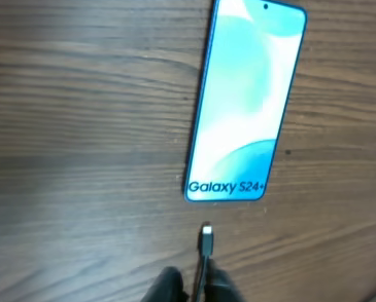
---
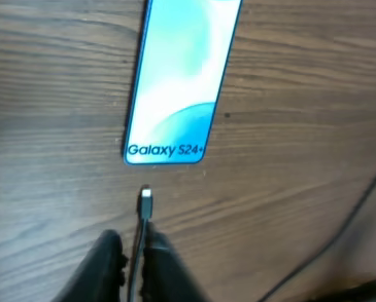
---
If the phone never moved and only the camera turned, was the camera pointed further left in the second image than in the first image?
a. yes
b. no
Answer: b
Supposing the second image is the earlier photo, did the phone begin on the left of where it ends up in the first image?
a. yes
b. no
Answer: a
